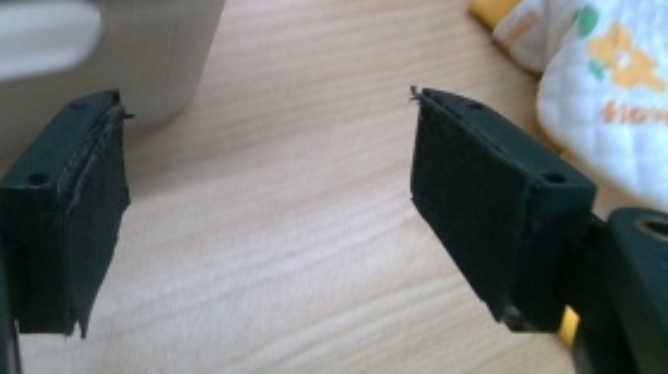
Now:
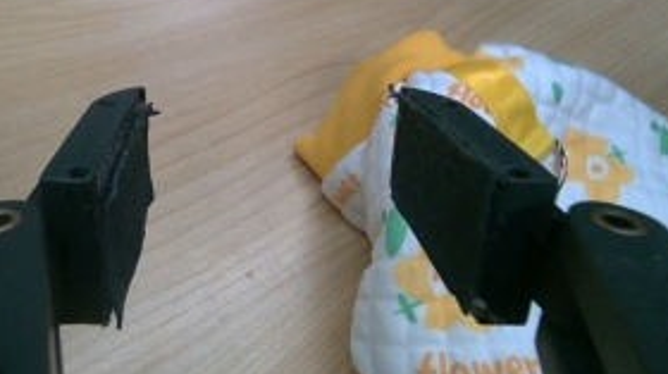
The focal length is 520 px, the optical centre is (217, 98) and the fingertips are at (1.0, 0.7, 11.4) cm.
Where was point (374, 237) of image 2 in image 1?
[559, 37]
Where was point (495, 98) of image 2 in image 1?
out of view
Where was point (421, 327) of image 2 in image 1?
[607, 84]
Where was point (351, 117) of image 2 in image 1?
out of view
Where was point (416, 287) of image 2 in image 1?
[605, 55]
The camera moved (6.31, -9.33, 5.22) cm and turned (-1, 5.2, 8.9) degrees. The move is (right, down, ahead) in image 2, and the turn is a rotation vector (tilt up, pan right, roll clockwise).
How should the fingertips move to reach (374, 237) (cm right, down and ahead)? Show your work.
Match in image 1: (559, 37)
Lens distortion: small
Without the rotation = (559, 37) rotated by (1, -5.2, -8.9) degrees = (483, -15)
Parallax in y = -15 - 237 = -252 px
Pixels from centre = -15 - 98 = -113 px
Depth = (focal length · move down - pixels from centre · move ahead) / parallax = (520 · (-9.33) - (-113) · 5.22) / (-252) = (-4851.6 - (-589.86)) / (-252) = -4261.74 / (-252) = 16.9 cm
Right of the camera = (x - centre x) · depth / focal length = (374 - 217) · 16.9 / 520 = 5.1 cm
Down from the camera = (y - centre y) · depth / focal length = (237 - 98) · 16.9 / 520 = 4.5 cm
From the fingertips = (right, down, depth) - fingertips = (5.1, 4.5, 16.9) - (1.0, 0.7, 11.4) = (4.1, 3.8, 5.5) cm
Would the fingertips close on that exact spot? no
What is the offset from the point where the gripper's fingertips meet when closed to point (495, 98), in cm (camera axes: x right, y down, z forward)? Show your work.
Match in image 1: out of view, so can't triangulate
Depth ≈ 18.5 cm
Right of the camera = (x - centre x) · depth / focal length = (495 - 217) · 18.5 / 520 = 9.9 cm
Down from the camera = (y - centre y) · depth / focal length = (98 - 98) · 18.5 / 520 = 0.0 cm
From the fingertips = (right, down, depth) - fingertips = (9.9, 0.0, 18.5) - (1.0, 0.7, 11.4) = (8.9, -0.7, 7.1) cm
Would the fingertips close on that exact spot? no
